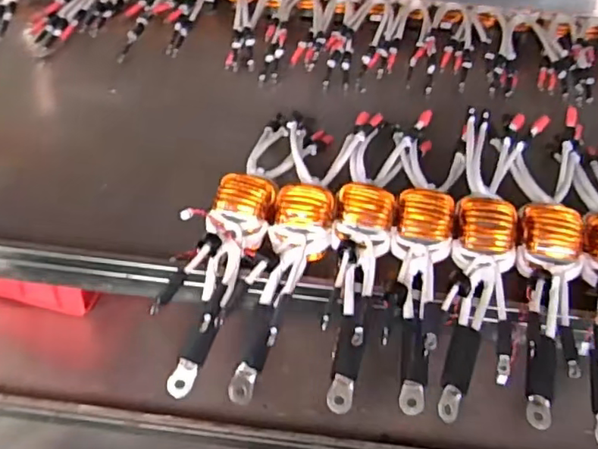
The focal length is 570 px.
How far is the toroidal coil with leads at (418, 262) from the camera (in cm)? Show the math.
Endpoints: (430, 109), (405, 414)
True span ≈ 35.2 cm
Span in pixels = √((430 - 405)² + (414 - 109)²) = 306 px
Distance from the camera = focal length × true span / span in pixels = 570 × 35.2 / 306 = 65.6 cm
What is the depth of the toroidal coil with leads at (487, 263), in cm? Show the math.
Endpoints: (474, 107), (453, 421)
True span ≈ 36.6 cm
Span in pixels = √((474 - 453)² + (421 - 107)²) = 315 px
Distance from the camera = focal length × true span / span in pixels = 570 × 36.6 / 315 = 66.2 cm
